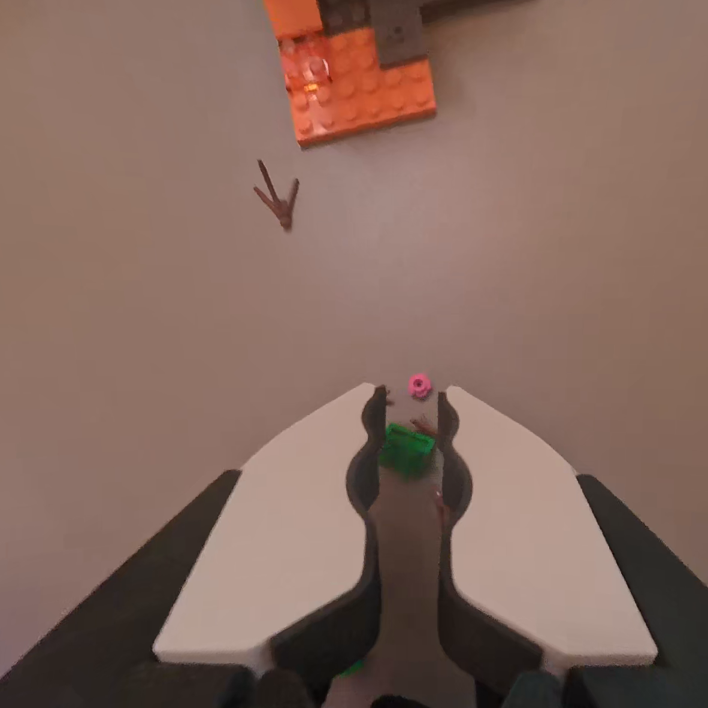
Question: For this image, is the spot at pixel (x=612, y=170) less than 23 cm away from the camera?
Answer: yes

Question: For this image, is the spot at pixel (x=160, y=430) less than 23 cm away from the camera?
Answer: yes

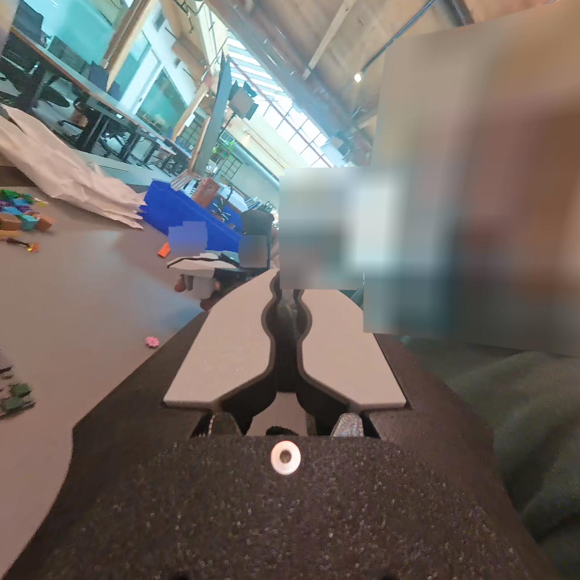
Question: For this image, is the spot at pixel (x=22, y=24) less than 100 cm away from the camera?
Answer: no

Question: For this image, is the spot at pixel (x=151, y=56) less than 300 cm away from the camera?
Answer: no

